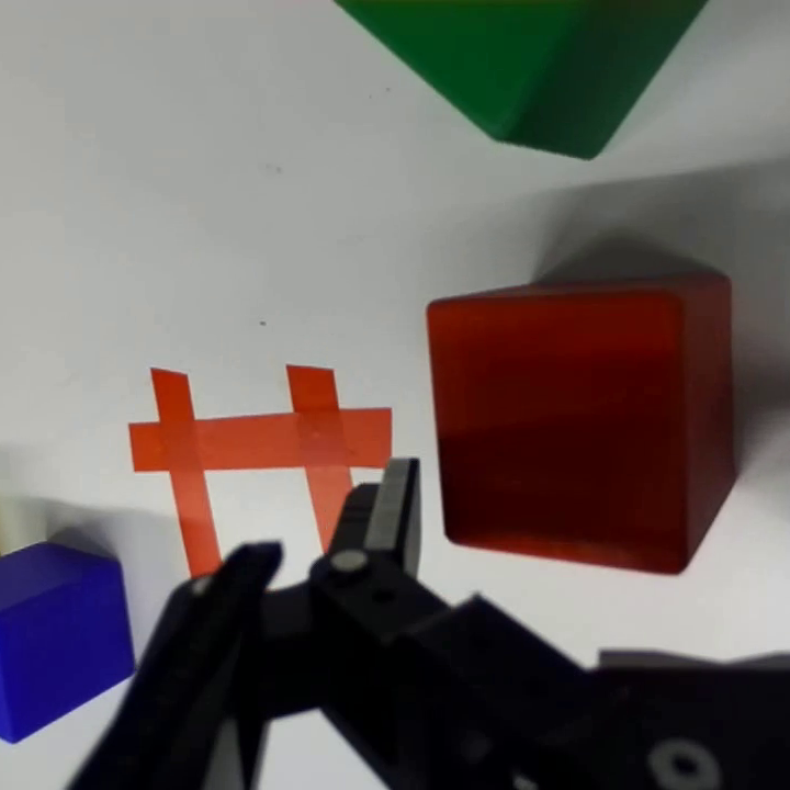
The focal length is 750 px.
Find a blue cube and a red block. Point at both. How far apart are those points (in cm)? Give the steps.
Blue cube: at (25, 618), depth: about 26.4 cm
Red block: at (580, 369), depth: about 13.1 cm
Gap in the image plane: about 19.5 cm
Depth gap = 26.4 - 13.1 = 13.3 cm
Straight-line distance = sqrt(gap in the image plane^2 + depth gap^2) = sqrt(19.5^2 + 13.3^2) = 23.6 cm
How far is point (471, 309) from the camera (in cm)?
14.0
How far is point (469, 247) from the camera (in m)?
0.194
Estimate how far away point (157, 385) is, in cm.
26.4
